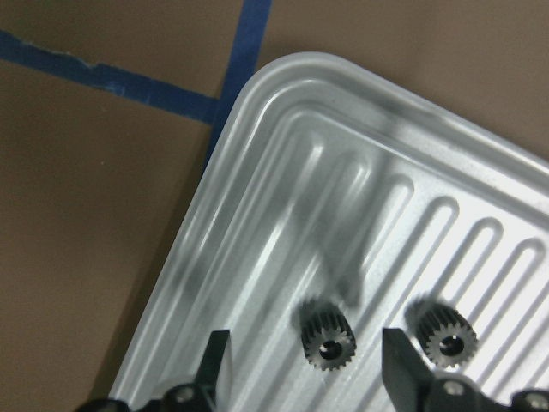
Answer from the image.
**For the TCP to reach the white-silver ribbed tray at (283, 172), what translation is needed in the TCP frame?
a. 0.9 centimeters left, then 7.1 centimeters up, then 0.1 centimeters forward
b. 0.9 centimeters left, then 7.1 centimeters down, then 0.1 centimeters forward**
a

